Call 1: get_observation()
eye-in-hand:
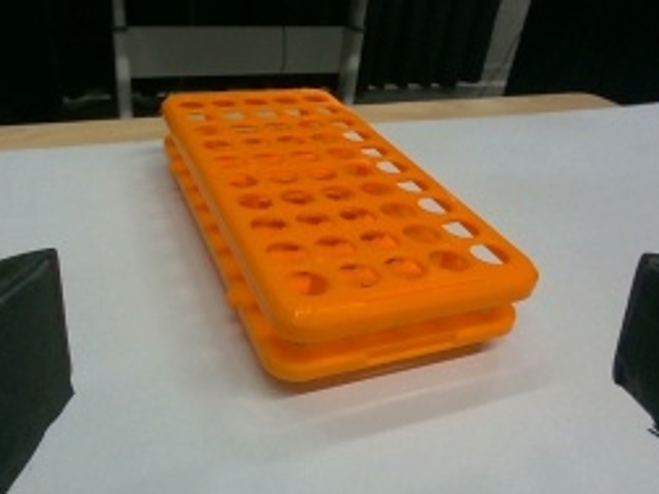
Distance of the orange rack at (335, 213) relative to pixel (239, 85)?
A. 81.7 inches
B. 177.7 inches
A
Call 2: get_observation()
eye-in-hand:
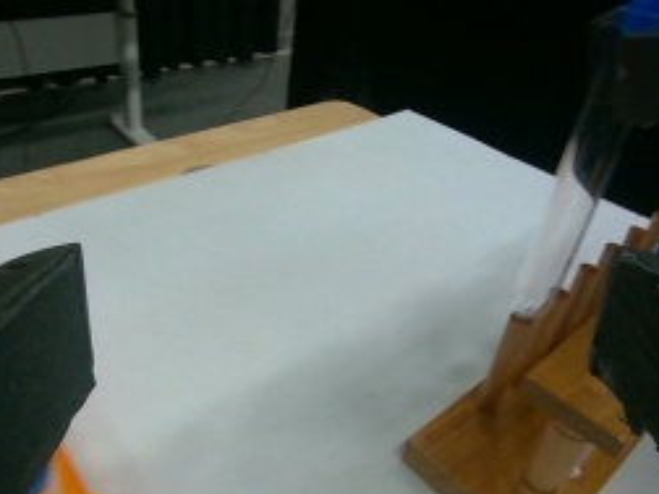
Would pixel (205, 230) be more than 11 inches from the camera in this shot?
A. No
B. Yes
B
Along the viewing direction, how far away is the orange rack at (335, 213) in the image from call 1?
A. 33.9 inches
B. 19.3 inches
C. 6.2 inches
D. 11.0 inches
D
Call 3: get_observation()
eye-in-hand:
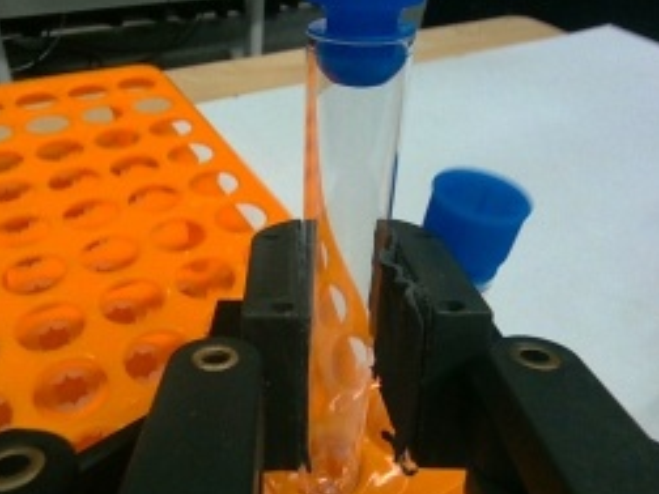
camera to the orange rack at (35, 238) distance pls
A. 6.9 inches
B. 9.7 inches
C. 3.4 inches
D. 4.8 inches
A
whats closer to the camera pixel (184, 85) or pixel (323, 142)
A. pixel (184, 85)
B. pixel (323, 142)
B
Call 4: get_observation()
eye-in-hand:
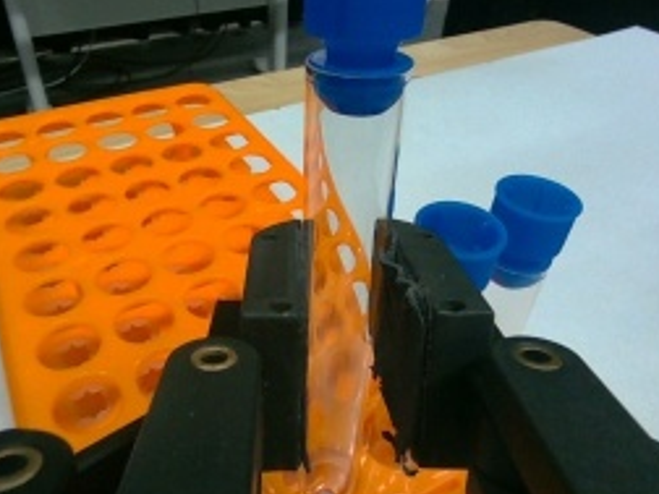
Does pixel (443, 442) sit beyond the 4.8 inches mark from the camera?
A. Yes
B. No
B
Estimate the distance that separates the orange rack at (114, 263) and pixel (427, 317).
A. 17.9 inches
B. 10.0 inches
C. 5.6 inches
C
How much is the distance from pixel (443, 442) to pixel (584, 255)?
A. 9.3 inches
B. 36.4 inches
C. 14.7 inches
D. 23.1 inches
A
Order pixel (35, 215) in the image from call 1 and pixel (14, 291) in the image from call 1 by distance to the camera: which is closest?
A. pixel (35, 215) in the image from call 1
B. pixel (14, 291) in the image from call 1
B
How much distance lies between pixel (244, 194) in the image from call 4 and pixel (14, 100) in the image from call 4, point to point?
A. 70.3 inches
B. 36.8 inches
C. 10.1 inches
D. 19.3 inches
A
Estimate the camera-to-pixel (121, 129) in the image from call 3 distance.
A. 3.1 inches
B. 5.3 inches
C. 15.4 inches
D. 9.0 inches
D
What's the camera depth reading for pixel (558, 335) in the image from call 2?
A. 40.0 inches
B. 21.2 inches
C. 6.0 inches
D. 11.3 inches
D
